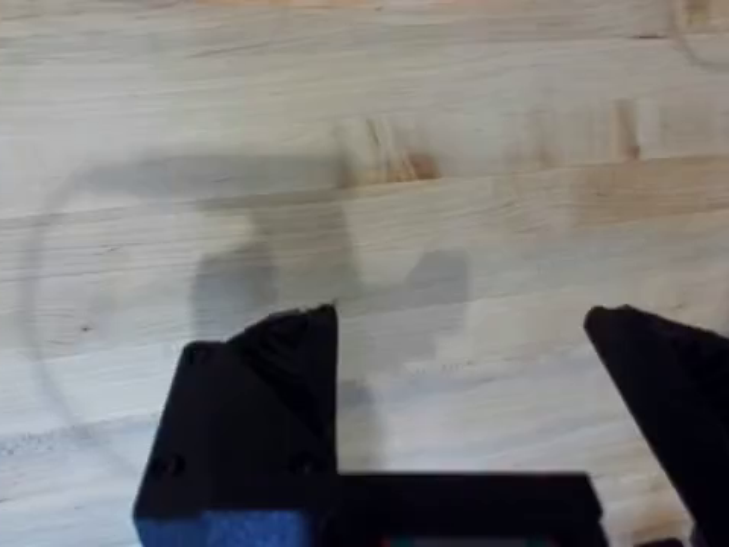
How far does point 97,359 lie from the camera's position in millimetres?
355

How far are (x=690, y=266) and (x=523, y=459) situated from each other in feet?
0.673

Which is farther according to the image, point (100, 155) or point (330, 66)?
point (330, 66)

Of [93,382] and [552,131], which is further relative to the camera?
[552,131]

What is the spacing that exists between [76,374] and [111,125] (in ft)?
0.534

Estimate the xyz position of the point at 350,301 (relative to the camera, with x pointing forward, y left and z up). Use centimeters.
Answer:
(39.3, 1.1, -2.0)

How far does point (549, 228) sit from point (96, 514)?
381 millimetres

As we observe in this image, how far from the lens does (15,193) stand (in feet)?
1.096

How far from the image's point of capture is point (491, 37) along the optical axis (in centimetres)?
39.9

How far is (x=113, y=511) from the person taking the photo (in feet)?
1.203

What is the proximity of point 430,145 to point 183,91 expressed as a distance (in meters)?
0.171

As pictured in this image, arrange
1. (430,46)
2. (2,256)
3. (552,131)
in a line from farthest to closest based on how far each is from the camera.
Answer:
(552,131) > (430,46) > (2,256)

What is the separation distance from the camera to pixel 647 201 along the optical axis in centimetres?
44.3

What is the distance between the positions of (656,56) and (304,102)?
0.273m

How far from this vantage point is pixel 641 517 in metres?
0.472

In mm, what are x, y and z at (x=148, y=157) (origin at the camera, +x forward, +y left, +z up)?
(351, 140, 75)

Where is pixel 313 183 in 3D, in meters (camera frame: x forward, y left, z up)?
(0.379, 0.035, 0.062)

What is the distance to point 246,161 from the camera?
36.6 centimetres

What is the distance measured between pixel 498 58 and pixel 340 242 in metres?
0.173

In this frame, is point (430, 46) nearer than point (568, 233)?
Yes

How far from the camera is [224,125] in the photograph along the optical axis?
361 mm

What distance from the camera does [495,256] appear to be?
1.366ft

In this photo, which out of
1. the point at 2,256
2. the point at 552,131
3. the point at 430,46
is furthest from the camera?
the point at 552,131
